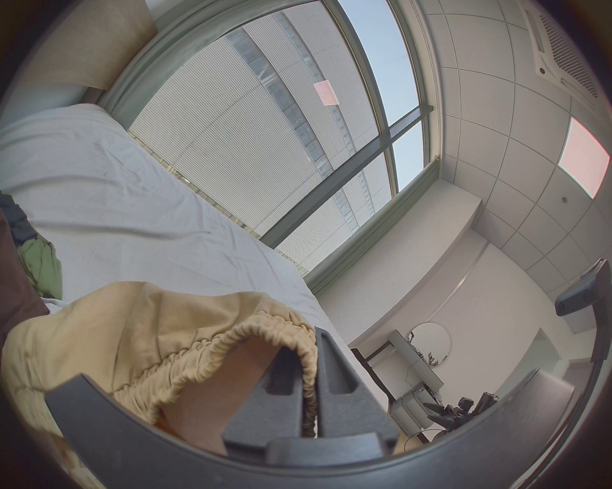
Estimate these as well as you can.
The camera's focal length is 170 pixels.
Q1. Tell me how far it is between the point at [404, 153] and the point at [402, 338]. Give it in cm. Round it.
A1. approx 237 cm

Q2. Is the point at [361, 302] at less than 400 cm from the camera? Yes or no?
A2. Yes.

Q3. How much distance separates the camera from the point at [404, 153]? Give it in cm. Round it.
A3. 173 cm, roughly.

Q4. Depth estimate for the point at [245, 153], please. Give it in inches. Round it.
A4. Maybe 40 in.

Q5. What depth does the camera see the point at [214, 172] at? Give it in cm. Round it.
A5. The depth is 98 cm.

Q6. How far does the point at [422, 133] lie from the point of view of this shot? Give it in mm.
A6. 1686 mm.

